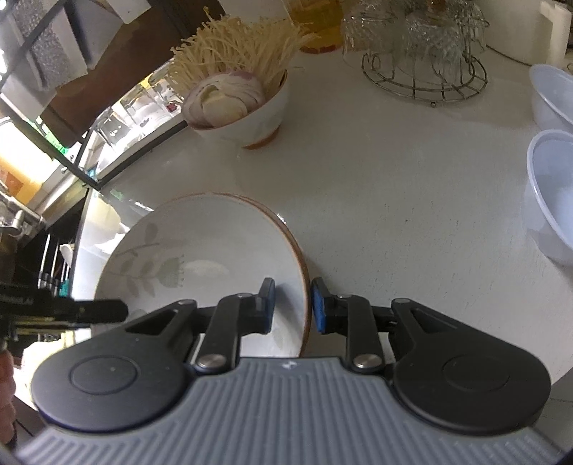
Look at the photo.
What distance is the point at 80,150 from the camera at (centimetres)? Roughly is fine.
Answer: 37 cm.
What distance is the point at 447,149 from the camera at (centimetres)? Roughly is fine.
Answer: 21 cm.
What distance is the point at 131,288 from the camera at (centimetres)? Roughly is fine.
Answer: 18 cm.
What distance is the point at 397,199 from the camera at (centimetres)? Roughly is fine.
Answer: 21 cm.
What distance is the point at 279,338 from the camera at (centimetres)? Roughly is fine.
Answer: 14 cm.
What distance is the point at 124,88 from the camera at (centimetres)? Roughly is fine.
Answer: 34 cm.
